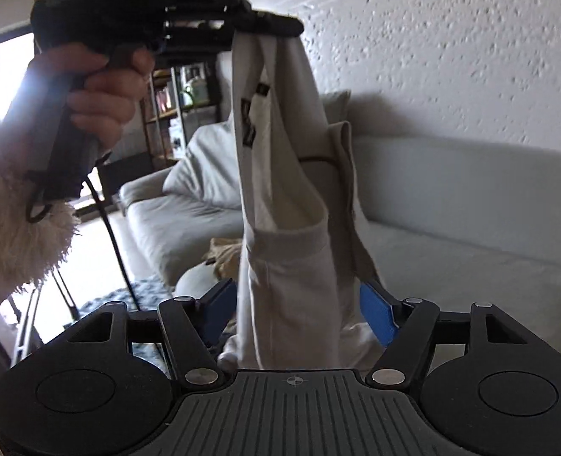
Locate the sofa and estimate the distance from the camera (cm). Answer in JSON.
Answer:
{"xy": [461, 251], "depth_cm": 73.6}

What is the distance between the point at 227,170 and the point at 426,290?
94.2 centimetres

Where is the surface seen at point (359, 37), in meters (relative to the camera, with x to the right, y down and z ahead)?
(0.276, -0.684, 0.966)

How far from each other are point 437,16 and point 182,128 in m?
1.772

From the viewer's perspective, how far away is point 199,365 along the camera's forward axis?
64mm

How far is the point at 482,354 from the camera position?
58 mm

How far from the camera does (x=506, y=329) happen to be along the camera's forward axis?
0.223ft

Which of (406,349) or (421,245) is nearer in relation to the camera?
(406,349)

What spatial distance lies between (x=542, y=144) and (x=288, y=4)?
1.197m

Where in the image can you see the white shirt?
(287, 209)

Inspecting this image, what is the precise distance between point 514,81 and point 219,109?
1.894 m

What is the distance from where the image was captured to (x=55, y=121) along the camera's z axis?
14.0 centimetres

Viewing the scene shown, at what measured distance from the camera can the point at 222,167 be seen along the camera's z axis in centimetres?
132.4

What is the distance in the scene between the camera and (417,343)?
0.225 feet

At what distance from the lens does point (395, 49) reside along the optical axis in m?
0.869

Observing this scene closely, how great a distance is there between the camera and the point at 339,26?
1.017 metres

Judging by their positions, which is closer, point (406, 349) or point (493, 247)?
point (406, 349)

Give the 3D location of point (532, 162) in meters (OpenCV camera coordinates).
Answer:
(0.666, -0.169, 0.630)

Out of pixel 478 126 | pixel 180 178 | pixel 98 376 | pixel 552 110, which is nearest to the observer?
pixel 98 376
